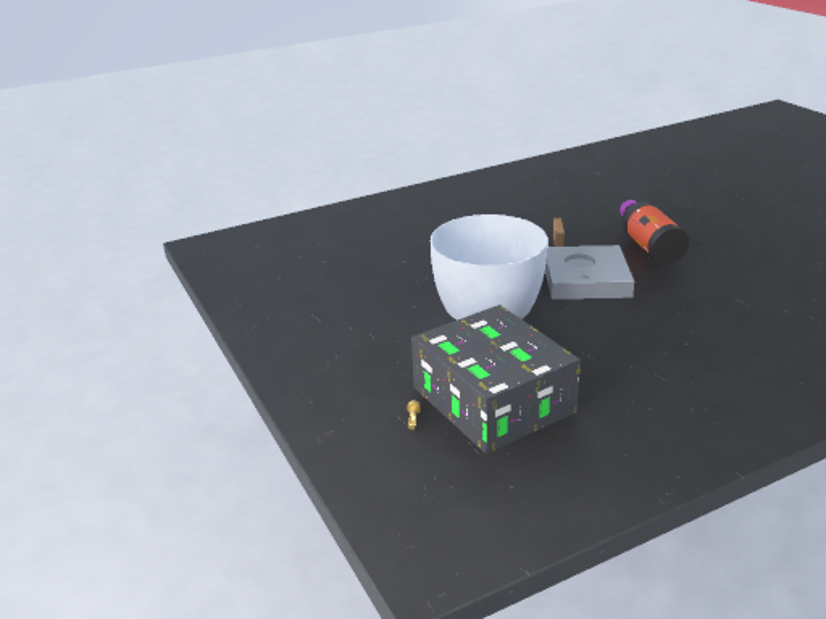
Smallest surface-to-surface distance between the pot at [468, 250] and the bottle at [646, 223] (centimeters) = 18.8
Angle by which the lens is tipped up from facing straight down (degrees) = 59
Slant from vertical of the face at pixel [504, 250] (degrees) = 9
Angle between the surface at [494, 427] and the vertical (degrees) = 0
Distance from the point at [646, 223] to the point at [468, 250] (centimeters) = 27.5
